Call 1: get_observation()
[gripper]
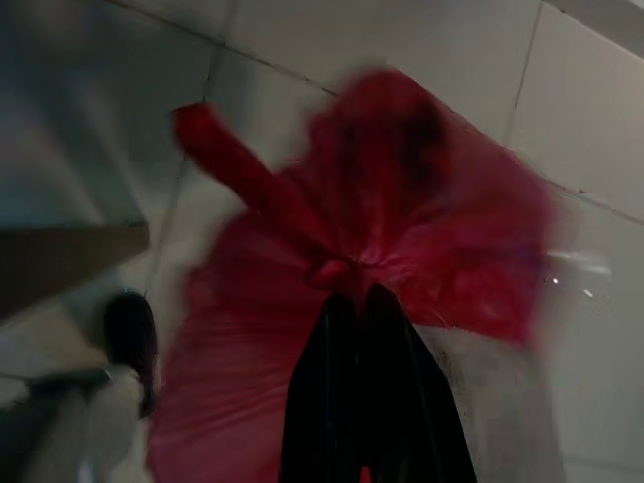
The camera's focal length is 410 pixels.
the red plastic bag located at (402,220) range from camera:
129 millimeters
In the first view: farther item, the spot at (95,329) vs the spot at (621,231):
The spot at (621,231)
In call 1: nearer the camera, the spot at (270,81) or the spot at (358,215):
The spot at (358,215)
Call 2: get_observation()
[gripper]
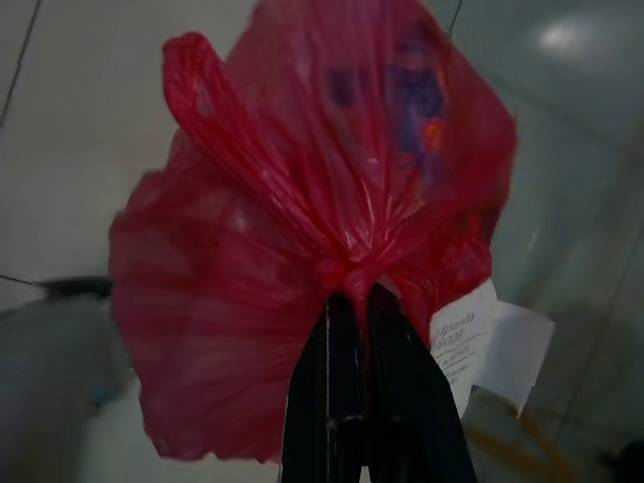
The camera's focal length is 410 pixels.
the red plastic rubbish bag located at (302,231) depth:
115 millimeters
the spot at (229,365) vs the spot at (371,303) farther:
The spot at (229,365)
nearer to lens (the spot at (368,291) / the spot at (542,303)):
The spot at (368,291)
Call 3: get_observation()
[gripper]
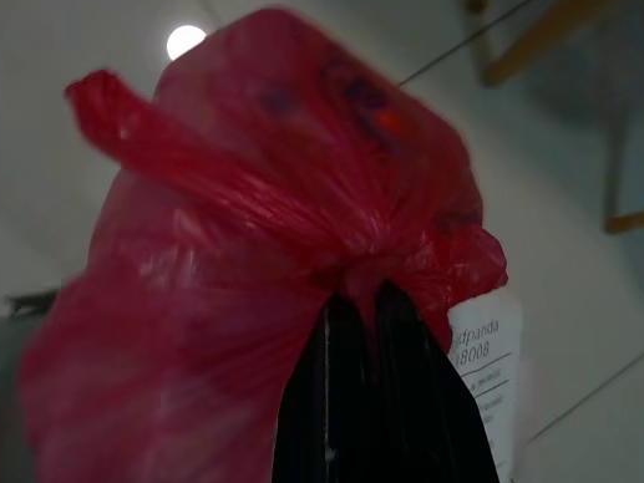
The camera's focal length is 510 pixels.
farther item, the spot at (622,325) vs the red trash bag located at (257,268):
The spot at (622,325)
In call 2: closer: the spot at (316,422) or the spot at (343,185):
The spot at (316,422)
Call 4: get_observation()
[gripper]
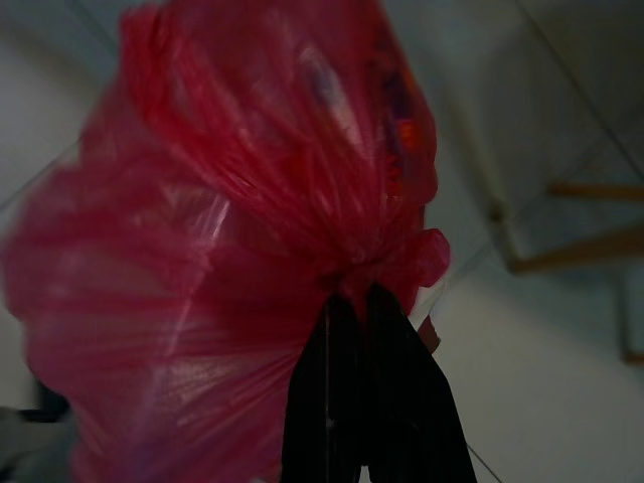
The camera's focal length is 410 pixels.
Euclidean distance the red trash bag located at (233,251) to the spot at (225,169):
24 millimeters
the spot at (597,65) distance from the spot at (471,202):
468 millimeters
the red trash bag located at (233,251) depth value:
121 millimeters
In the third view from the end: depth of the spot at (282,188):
116 millimeters
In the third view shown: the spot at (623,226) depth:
877 millimeters
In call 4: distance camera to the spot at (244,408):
128 millimeters
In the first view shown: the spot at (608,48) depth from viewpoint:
826 millimeters
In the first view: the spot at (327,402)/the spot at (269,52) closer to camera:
The spot at (327,402)
